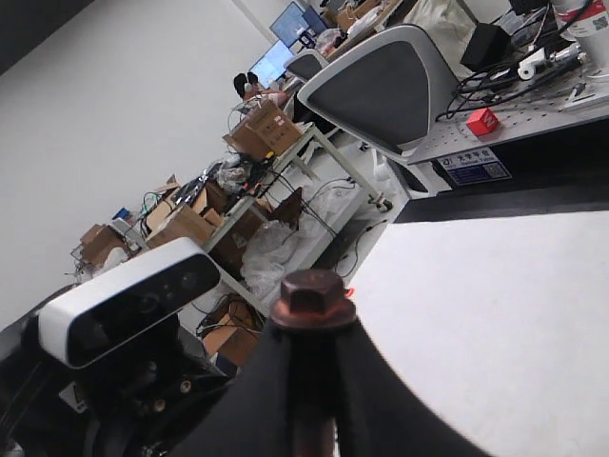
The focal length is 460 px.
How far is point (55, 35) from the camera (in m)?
3.476
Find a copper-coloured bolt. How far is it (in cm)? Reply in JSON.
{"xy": [314, 304], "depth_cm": 10.3}
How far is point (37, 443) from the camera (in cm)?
23.7
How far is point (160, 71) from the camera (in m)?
3.818
